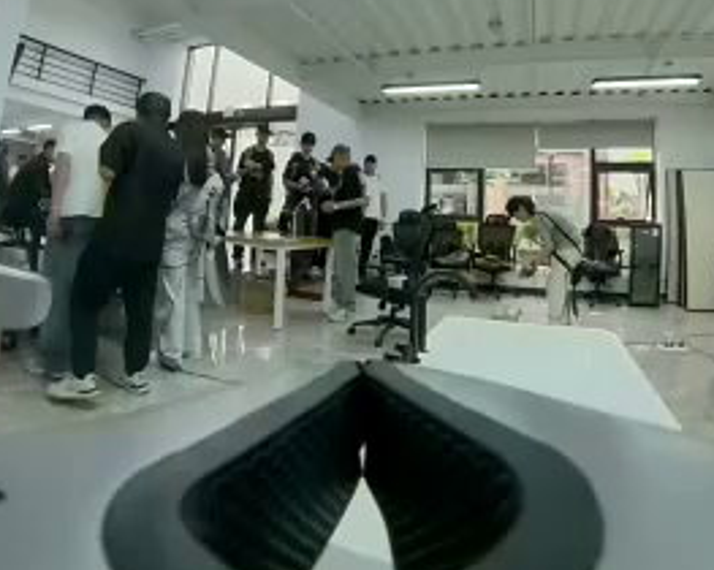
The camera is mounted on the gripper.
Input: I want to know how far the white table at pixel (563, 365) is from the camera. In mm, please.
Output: 1315 mm
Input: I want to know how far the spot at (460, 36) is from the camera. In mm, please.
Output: 3570 mm
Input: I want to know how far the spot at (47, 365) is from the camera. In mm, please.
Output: 2060 mm
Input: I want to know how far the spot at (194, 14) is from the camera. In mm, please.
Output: 2992 mm
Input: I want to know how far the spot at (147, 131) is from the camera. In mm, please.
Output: 1815 mm
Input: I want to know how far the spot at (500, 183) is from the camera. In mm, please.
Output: 5085 mm
